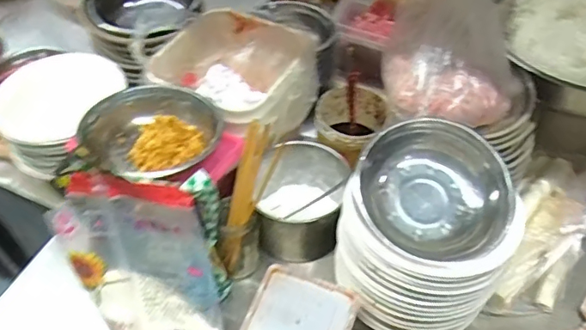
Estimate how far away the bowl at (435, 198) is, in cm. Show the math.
Edge pixels: (360, 191), (516, 191)
Actual size ≈ 18.8 cm
Size in pixels = 516 − 360 = 156 px
Focal length ≈ 520 px
Distance = focal length × actual size ÷ size in pixels = 520 × 18.8 ÷ 156 = 62.7 cm
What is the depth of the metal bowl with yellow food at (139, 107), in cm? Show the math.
Edge pixels: (88, 153), (218, 110)
Actual size ≈ 18.1 cm
Size in pixels = √((218 − 88)² + (153 − 110)²) = 137 px
Distance = focal length × actual size ÷ size in pixels = 520 × 18.1 ÷ 137 = 68.7 cm
